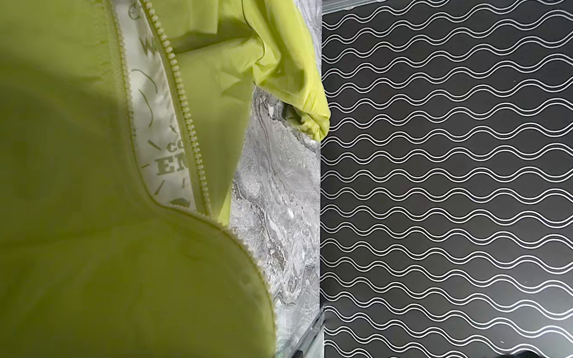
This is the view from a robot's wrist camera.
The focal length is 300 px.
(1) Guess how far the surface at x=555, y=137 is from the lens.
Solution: 60.4 cm
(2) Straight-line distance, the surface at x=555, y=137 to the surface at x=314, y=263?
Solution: 53.3 cm
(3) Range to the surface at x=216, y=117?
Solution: 26.2 cm
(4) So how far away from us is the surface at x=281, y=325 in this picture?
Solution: 50.8 cm
